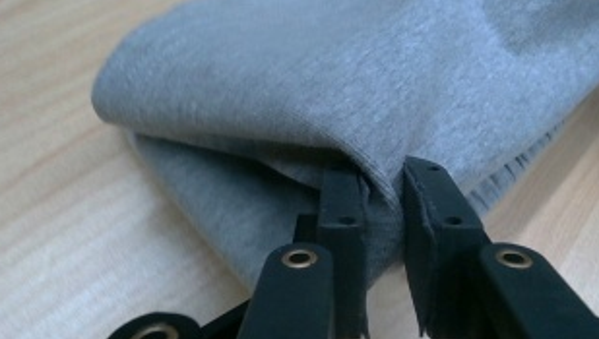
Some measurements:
Tell me whether the surface at [439, 281] is closer to the camera than the grey cloth located at [394, 62]. Reply YES or NO. Answer: YES
If I drew a straight line from the grey cloth located at [394, 62] to the surface at [30, 237], how long would it be? Answer in inches. Answer: 5.3 inches
the depth at the surface at [142, 175]? Answer in inches. Answer: 6.6 inches
How far from the camera would you say the surface at [59, 305] is? Answer in inches. Answer: 5.6 inches
depth from camera for the surface at [520, 6]
Answer in inches. Answer: 6.0 inches
Are the camera and the surface at [30, 237] separated by more than 13 inches? Reply YES or NO. Answer: NO
